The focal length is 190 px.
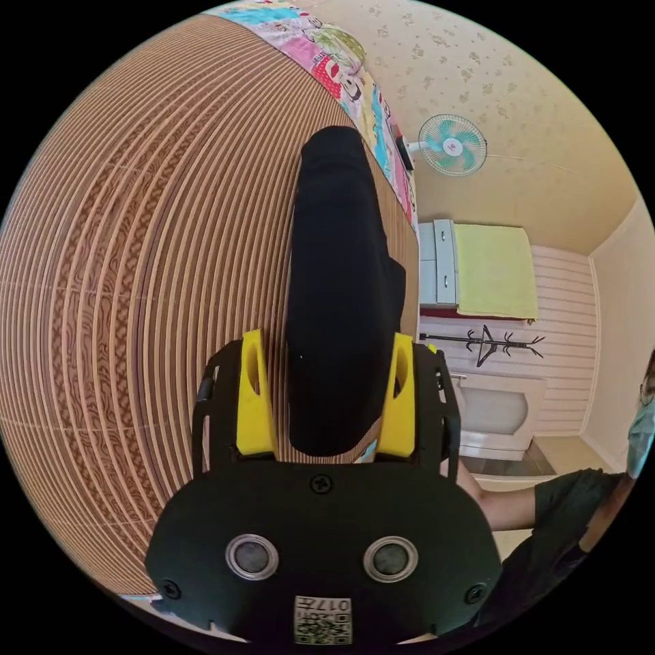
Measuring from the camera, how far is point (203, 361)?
134mm

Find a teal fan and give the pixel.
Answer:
(452,144)

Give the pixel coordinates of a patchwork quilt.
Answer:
[340,61]

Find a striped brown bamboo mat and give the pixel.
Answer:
(136, 273)

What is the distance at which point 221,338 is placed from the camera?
0.488ft

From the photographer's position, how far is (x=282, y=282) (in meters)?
0.201

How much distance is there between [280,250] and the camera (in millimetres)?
195

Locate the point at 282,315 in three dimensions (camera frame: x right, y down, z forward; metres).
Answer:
(-0.053, -0.020, 0.203)

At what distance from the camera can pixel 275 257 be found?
0.191m

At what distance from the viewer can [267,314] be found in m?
0.187

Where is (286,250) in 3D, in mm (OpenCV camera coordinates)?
(-50, -95, 202)

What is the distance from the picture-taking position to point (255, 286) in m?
0.174

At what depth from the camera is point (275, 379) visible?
0.638ft
